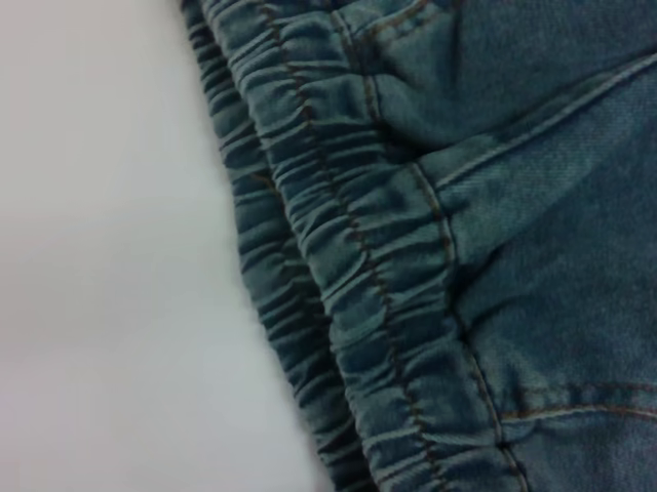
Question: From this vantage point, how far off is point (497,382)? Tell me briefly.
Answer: The camera is separated from point (497,382) by 188 mm.

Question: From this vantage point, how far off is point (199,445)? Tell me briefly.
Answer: The camera is separated from point (199,445) by 199 mm.

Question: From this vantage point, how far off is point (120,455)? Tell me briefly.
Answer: The camera is separated from point (120,455) by 200 mm.

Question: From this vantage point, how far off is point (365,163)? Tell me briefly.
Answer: The camera is separated from point (365,163) by 200 mm.

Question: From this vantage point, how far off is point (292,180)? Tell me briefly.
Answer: The camera is separated from point (292,180) by 200 mm.

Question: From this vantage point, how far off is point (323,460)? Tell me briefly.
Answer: The camera is separated from point (323,460) by 194 mm.

